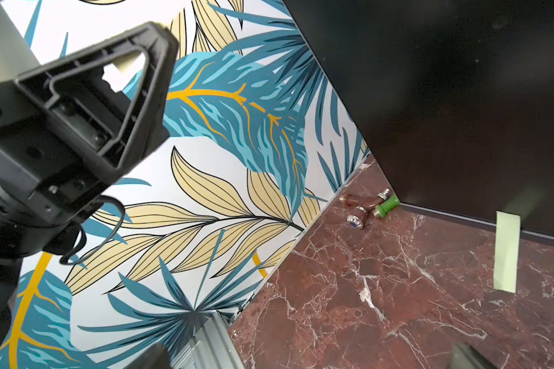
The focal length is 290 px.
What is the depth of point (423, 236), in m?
0.54
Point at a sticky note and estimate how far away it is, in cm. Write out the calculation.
Position in the image: (507, 237)
Endpoints: (504, 290), (508, 214)
Span in the image = √((508 - 504)² + (290 - 214)²) = 76 px
Actual span ≈ 7.0 cm
Distance from the camera = focal length · actual span / span in the image = 290 · 7.0 / 76 = 26.7 cm
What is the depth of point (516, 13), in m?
0.15
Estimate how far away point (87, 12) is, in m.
0.42
